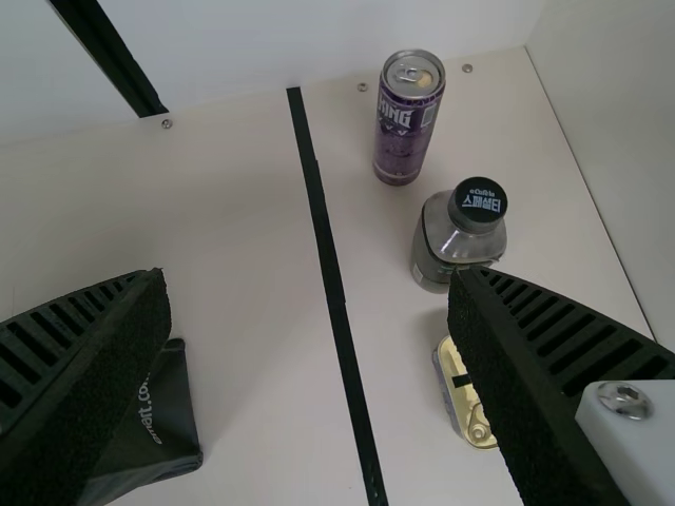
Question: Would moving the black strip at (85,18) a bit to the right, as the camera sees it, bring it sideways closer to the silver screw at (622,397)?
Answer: Yes.

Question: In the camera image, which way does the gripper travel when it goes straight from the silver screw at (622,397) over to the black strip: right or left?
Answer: Left.

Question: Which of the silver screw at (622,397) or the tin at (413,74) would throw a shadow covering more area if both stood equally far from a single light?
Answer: The tin.

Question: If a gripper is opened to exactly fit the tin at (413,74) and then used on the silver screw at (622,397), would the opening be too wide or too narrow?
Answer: Too wide.

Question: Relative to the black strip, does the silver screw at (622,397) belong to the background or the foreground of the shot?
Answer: The foreground.

